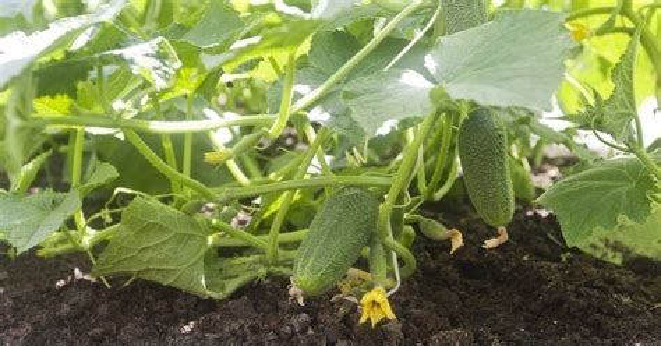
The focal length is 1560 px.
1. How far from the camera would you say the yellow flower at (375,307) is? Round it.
1.2 meters
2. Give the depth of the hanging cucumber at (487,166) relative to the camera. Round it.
1.3 meters
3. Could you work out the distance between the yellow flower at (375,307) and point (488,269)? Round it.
0.3 meters
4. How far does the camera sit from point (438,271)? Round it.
1.5 meters
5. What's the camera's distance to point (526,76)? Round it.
1.1 meters
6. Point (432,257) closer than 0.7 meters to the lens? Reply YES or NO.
NO
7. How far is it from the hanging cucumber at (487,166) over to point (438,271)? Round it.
0.2 meters
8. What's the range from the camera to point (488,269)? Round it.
1.5 meters
